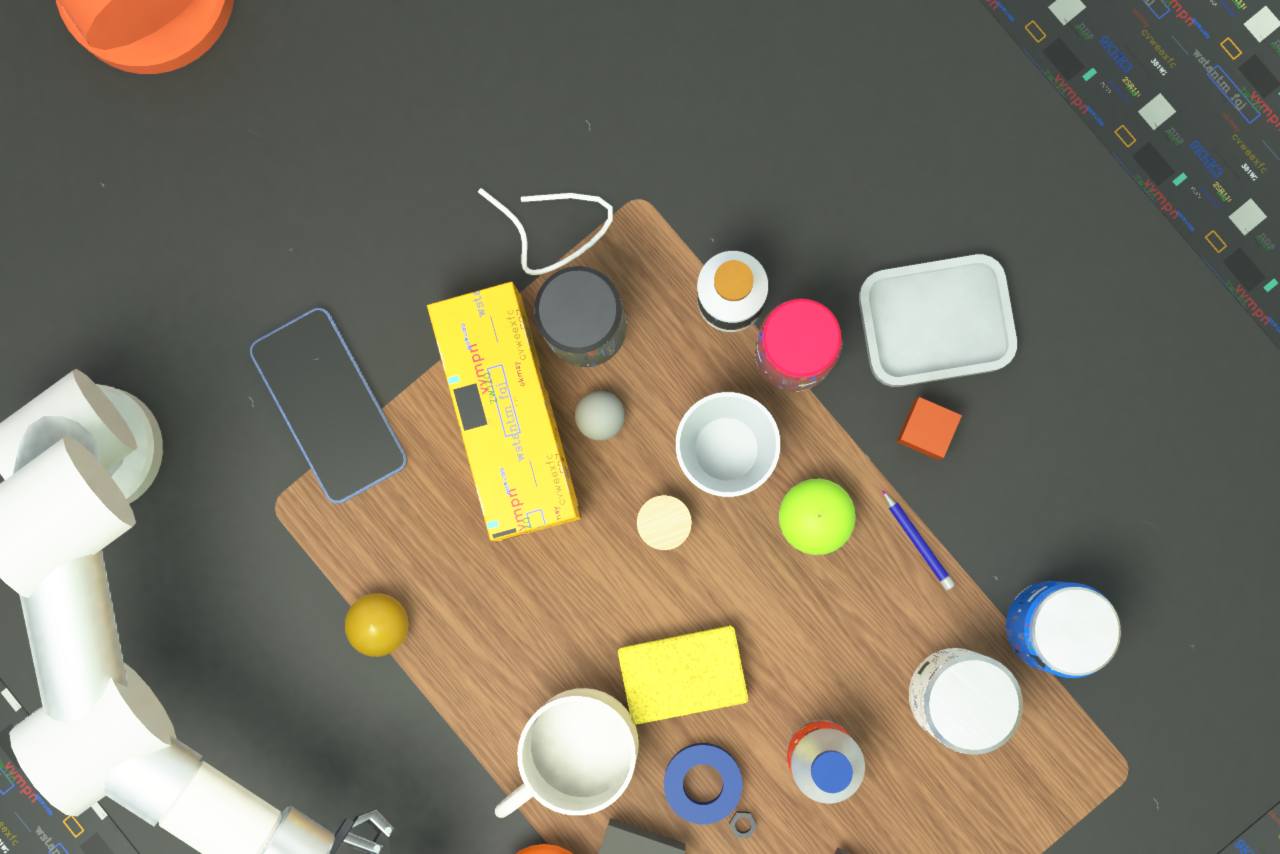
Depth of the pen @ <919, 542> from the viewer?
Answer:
1.61 m
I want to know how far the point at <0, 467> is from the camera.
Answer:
1.49 m
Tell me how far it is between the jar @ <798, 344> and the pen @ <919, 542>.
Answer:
0.21 m
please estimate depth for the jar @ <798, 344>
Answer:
1.51 m
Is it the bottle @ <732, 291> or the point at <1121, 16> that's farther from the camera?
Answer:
the point at <1121, 16>
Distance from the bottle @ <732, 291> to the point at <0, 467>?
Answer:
0.56 m
